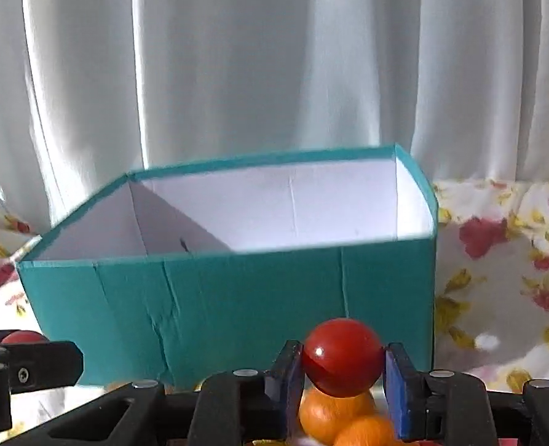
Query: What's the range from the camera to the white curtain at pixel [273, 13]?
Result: Depth: 51.8 cm.
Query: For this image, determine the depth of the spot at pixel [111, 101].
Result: Roughly 56.3 cm from the viewpoint.
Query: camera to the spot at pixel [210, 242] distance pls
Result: 49.6 cm from the camera.
